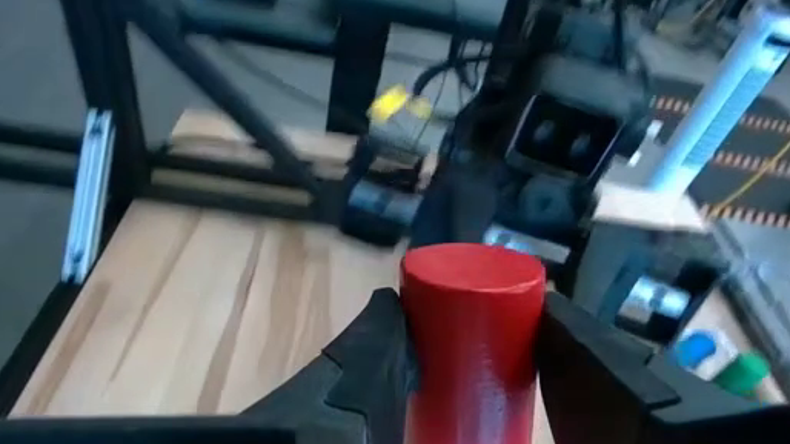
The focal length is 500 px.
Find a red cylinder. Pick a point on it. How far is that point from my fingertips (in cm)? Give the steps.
Where the fingertips would meet: at (475, 313), depth ≈ 10.9 cm
Red cylinder: at (471, 283), depth ≈ 8.7 cm
Ahead = object depth - fingertip depth = 8.7 - 10.9 = -2.2 cm
Right of the fingertips ≈ -0.3 cm
Down from the fingertips ≈ -0.9 cm
Distance = sqrt(ahead^2 + right^2 + down^2) = sqrt((-2.2)^2 + (-0.3)^2 + (-0.9)^2) = 2.4 cm
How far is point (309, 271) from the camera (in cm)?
51.8
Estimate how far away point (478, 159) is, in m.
0.22
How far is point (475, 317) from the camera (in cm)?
8.6
